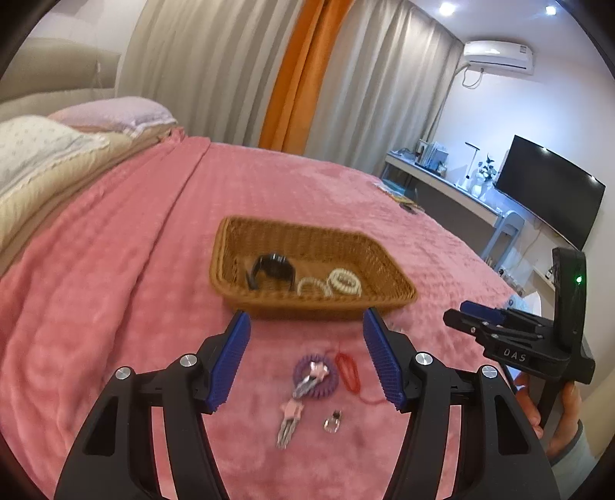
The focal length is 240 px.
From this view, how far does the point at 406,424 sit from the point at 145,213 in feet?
1.76

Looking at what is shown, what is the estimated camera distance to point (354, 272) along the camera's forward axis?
1.403 ft

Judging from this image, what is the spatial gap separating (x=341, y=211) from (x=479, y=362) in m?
0.55

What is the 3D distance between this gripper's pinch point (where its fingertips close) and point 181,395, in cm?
8.8

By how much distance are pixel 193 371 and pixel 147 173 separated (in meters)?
0.69

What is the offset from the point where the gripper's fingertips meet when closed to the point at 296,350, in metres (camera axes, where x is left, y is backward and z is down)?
(0.013, -0.129, 0.077)

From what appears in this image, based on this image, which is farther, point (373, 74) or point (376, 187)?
point (373, 74)

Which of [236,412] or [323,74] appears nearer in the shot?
[236,412]

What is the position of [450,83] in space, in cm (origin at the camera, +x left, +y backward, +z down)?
(-161.4, -176.0, -192.9)

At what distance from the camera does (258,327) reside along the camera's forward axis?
27.4cm

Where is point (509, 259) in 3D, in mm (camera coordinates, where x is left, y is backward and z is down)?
(-1644, -1400, 37)

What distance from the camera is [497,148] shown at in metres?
1.42

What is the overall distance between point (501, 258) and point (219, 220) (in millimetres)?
2011

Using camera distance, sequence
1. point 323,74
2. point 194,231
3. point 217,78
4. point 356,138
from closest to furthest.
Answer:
point 194,231
point 217,78
point 323,74
point 356,138

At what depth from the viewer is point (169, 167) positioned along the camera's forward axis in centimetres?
63.5

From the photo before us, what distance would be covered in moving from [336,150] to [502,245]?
170.9 cm

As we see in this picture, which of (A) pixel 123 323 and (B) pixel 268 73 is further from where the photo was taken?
(B) pixel 268 73

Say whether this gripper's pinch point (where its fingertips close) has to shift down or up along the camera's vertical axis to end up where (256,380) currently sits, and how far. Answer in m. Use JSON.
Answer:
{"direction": "down", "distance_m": 0.094}

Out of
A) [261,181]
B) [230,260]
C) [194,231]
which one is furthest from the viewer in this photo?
[261,181]

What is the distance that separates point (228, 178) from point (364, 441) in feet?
2.45

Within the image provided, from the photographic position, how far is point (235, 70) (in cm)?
138.9

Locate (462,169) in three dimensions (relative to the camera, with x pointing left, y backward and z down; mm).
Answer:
(-1501, -1826, -827)

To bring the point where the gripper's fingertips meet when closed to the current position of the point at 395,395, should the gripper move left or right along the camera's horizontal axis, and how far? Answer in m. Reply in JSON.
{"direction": "right", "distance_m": 0.027}

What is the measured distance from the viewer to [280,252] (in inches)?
15.92

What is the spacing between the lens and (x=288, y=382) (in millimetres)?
223

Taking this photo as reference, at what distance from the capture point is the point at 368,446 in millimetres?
171

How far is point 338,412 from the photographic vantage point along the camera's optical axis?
0.663ft
